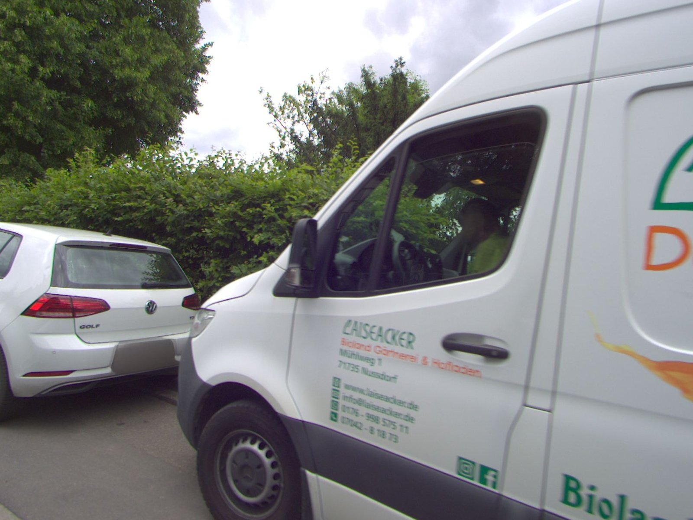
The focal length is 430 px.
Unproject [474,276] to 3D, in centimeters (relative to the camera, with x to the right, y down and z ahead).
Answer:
(50, 6, 166)

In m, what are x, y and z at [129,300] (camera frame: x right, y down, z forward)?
(-1.75, 0.32, 3.46)

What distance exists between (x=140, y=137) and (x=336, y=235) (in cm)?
1586

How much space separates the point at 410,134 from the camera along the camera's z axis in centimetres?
184

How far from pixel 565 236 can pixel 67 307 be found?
10.7ft

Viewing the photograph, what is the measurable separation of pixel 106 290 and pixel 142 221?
7.44 feet

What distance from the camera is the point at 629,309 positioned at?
1.17m

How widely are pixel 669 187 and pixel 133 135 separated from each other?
16.2 metres

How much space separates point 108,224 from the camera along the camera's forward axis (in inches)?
243

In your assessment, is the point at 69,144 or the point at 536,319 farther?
the point at 69,144

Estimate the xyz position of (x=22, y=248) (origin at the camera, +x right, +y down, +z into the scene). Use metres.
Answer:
(-2.53, -0.08, 3.37)

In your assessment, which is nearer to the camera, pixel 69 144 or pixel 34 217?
pixel 34 217

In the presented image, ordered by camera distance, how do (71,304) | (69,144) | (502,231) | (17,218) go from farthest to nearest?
(69,144)
(17,218)
(71,304)
(502,231)

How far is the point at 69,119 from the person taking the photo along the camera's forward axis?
1246cm

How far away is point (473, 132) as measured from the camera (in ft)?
5.66

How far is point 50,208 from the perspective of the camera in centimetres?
635

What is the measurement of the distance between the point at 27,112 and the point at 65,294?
973 centimetres

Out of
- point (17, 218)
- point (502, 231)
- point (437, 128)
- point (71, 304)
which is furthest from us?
point (17, 218)

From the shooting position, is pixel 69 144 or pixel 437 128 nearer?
pixel 437 128

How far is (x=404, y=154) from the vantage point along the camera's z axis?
5.98ft

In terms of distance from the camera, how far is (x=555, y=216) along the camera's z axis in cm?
139

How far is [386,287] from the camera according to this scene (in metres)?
1.93

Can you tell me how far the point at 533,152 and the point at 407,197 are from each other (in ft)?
1.69
